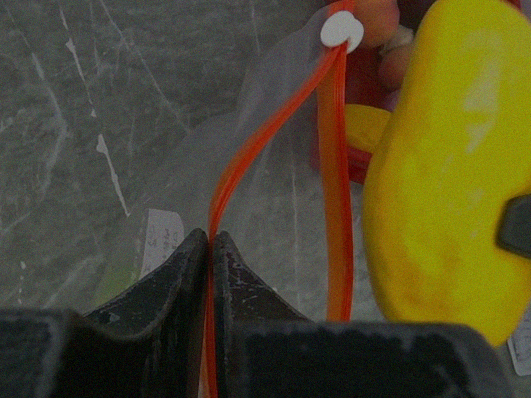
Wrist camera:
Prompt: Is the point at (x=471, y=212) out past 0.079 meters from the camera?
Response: yes

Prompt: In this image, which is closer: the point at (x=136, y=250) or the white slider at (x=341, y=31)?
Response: the white slider at (x=341, y=31)

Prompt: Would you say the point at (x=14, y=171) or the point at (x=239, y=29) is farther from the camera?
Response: the point at (x=239, y=29)

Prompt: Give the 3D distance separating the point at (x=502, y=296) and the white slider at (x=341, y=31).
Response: about 0.110 meters

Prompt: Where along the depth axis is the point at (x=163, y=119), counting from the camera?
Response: about 0.460 meters

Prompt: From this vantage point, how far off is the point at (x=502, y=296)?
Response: about 0.138 meters

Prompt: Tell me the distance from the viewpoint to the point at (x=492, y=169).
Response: about 0.130 meters

